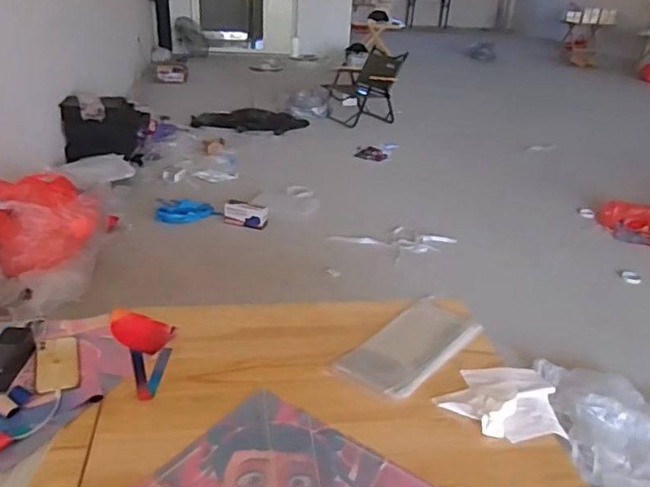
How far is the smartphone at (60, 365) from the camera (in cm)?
107.5
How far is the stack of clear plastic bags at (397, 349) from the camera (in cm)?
122.0
